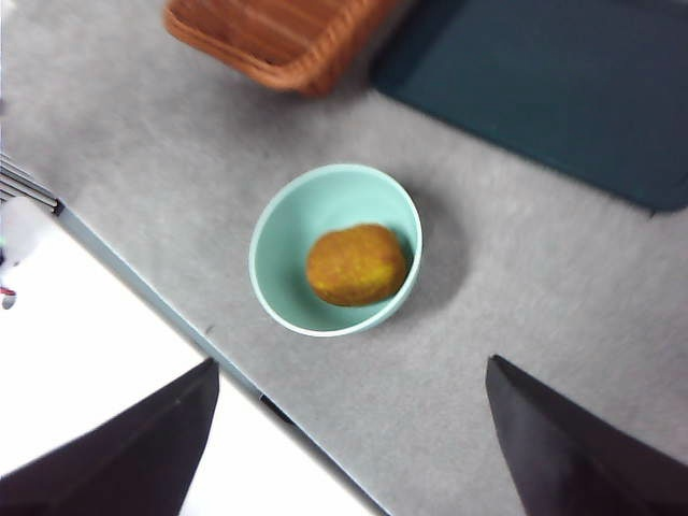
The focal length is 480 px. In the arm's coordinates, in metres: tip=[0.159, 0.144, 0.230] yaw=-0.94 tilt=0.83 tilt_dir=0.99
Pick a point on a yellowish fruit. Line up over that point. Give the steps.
Yellowish fruit: pixel (357, 264)
Going straight down, the gripper lands at: (471, 423)
Gap right in the picture ~ -0.059 m
Gap up in the picture ~ 0.097 m
Picture right, in the arm's axes = (cos(yaw), sin(yaw)) = (cos(-0.94), sin(-0.94)) = (0.590, -0.808)
Picture up, in the arm's axes = (-sin(yaw), cos(yaw)) = (0.808, 0.590)
Move = gap right * picture right + gap up * picture up = -0.059 * (0.590, -0.808) + 0.097 * (0.808, 0.590) = (0.044, 0.105) m
Target = tip + move = (0.159, 0.144) + (0.044, 0.105) = (0.203, 0.249) m
Distance to move = sqrt(0.044**2 + 0.105**2) = 0.114 m
Lined up already (within 0.02 m)? 0.114 >= 0.02, so no
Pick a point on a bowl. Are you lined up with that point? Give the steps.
Bowl: pixel (282, 231)
Going straight down, the gripper lands at: (471, 423)
Gap right in the picture ~ -0.118 m
Gap up in the picture ~ 0.130 m
Picture right, in the arm's axes = (cos(yaw), sin(yaw)) = (cos(-0.94), sin(-0.94)) = (0.590, -0.808)
Picture up, in the arm's axes = (-sin(yaw), cos(yaw)) = (0.808, 0.590)
Move = gap right * picture right + gap up * picture up = -0.118 * (0.590, -0.808) + 0.130 * (0.808, 0.590) = (0.035, 0.172) m
Target = tip + move = (0.159, 0.144) + (0.035, 0.172) = (0.194, 0.316) m
Distance to move = sqrt(0.035**2 + 0.172**2) = 0.176 m
Lined up (within 0.02 m)? 0.176 >= 0.02, so no
